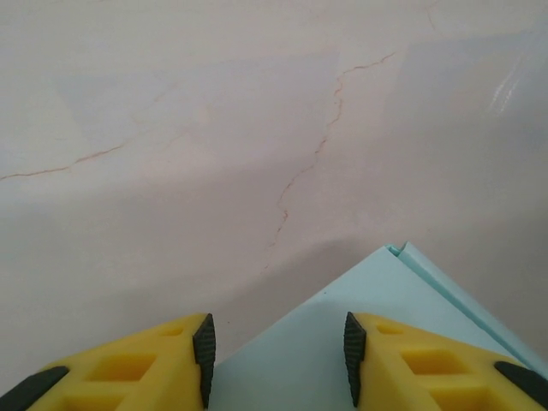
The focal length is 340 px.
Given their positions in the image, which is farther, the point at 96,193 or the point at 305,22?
the point at 305,22

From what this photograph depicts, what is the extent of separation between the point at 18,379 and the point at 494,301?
0.650 feet

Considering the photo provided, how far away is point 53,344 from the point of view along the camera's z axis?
131 mm

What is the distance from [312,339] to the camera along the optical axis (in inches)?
3.94

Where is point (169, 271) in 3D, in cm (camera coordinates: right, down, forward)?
(-4.8, 3.0, 15.3)

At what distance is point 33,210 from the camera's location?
169 millimetres

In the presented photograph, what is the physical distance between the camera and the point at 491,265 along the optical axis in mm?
164

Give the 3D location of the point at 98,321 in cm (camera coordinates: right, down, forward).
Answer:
(-7.3, 4.8, 13.7)

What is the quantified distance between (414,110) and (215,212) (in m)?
0.161

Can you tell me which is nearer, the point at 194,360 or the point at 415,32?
the point at 194,360

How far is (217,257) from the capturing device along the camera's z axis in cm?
15.9

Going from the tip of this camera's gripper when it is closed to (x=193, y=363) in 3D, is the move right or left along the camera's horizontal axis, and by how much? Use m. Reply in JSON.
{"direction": "left", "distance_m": 0.020}

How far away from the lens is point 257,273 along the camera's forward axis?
0.155 m

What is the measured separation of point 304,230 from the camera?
0.171 meters

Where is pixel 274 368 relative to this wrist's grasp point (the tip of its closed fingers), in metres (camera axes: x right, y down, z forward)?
(-0.002, 0.011, 0.001)

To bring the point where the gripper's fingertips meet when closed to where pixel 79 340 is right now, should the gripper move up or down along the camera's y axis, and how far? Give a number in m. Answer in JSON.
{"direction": "down", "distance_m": 0.019}

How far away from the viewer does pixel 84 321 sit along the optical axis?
13.7cm

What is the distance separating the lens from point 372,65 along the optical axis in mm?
271

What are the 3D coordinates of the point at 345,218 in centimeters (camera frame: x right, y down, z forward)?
(3.7, 0.7, 17.7)

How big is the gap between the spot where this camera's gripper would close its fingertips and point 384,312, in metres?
0.035

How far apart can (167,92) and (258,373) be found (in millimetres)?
200

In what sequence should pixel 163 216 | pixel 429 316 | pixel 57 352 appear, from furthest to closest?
pixel 163 216 → pixel 57 352 → pixel 429 316

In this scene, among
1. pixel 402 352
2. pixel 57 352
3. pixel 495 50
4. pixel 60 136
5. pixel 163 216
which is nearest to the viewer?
pixel 402 352

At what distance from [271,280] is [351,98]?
0.501 feet

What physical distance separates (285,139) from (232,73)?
0.265 feet

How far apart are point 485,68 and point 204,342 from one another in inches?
12.29

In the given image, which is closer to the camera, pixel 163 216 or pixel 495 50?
pixel 163 216
